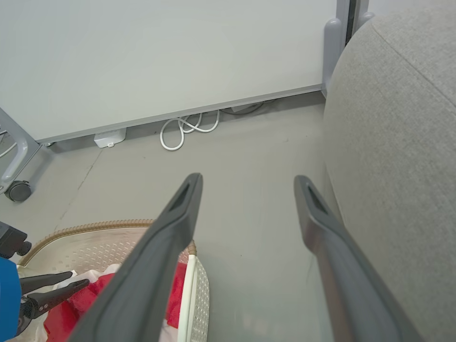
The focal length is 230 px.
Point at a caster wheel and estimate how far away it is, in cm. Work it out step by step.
Location: (18, 193)
Opposite edges: (11, 199), (28, 182)
Apparent span = √((28 − 11)² + (199 − 182)²) = 24 px
True span ≈ 6.5 cm
Depth = focal length × true span ÷ apparent span = 230 × 6.5 ÷ 24 = 62.3 cm
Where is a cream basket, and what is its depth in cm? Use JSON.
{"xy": [81, 248], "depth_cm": 38.3}
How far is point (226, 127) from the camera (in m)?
0.730
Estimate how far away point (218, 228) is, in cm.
50.4
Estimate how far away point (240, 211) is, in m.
0.523
